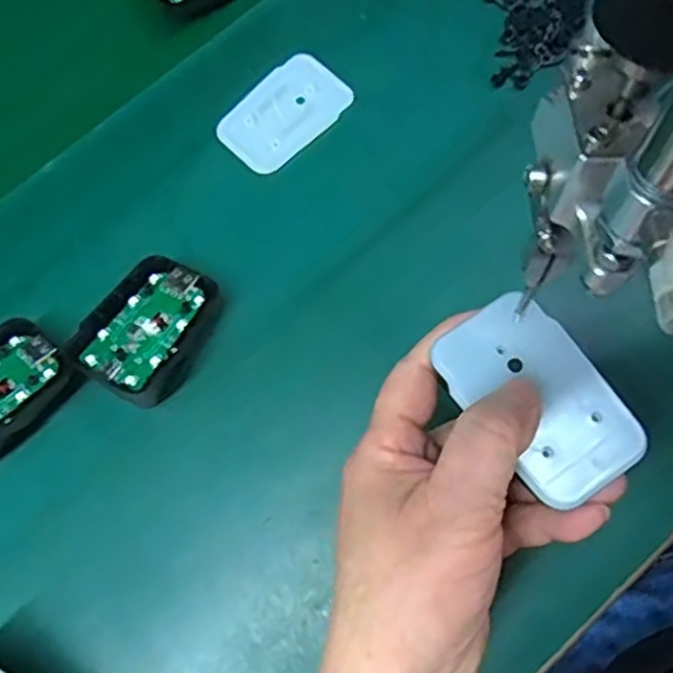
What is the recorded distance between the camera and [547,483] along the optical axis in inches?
8.92

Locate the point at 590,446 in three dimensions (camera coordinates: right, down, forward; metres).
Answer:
(0.082, 0.036, 0.231)

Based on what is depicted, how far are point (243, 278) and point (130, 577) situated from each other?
0.153 m

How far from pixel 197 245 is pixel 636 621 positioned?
27.7 centimetres

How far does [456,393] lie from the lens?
0.240 m

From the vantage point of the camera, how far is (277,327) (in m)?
0.359

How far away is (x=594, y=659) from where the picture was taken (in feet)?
1.040

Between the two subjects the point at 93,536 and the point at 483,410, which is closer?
the point at 483,410

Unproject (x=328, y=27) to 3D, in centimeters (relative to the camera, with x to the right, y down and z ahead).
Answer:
(-0.5, -17.3, 39.8)

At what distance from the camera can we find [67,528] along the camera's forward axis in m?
0.342

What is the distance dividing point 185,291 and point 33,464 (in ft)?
0.392

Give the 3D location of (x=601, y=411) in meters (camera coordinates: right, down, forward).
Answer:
(0.088, 0.025, 0.237)

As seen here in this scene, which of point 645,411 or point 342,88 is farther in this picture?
point 342,88

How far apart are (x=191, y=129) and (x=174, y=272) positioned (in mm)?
93

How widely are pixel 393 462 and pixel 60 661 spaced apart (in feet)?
0.640

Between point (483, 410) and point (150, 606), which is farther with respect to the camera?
point (150, 606)

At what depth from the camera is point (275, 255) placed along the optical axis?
14.50 inches

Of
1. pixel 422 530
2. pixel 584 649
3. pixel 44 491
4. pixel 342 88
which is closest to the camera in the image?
pixel 422 530

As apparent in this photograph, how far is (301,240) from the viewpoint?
1.211 ft

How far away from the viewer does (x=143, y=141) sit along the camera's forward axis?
390mm

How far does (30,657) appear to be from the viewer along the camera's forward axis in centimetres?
32.2

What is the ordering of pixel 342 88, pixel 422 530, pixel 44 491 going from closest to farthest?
pixel 422 530
pixel 44 491
pixel 342 88

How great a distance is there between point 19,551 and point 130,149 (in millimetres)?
215
